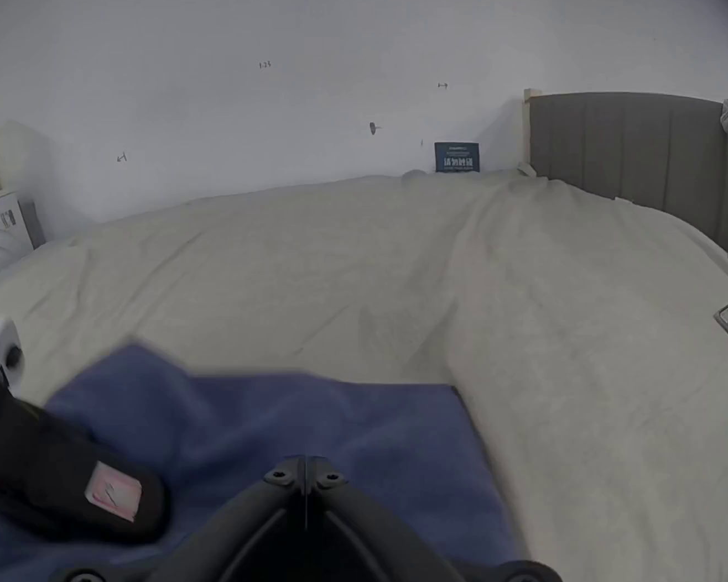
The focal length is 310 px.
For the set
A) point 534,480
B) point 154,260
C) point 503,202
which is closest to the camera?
point 534,480

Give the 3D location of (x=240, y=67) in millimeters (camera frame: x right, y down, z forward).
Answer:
(-386, -806, 877)

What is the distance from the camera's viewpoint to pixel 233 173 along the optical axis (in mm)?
1040

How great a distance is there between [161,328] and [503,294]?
0.31 m

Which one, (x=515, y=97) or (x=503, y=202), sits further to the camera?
(x=515, y=97)

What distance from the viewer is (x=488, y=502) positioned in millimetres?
110

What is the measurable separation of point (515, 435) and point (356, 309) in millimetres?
156

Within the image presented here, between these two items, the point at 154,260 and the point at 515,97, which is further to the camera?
the point at 515,97

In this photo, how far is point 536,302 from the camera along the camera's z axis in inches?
10.19

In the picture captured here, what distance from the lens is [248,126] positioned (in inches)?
38.41

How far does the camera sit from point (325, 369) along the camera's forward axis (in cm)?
19.7

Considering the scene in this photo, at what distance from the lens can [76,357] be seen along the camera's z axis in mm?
204

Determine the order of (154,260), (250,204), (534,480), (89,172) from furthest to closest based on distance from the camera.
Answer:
(89,172) → (250,204) → (154,260) → (534,480)

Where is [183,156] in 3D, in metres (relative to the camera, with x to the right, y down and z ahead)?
(-0.651, -0.527, 0.984)

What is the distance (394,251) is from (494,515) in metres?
0.29

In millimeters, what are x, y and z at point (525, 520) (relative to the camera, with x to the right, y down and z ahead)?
(78, 98, 105)

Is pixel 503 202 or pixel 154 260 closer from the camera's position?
pixel 154 260

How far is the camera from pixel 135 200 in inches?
40.21

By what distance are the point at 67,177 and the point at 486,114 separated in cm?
177.1

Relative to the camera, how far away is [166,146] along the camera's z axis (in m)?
0.95

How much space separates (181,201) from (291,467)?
1.25 m

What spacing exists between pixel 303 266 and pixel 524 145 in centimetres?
114.3

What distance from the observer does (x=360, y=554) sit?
2.21 inches
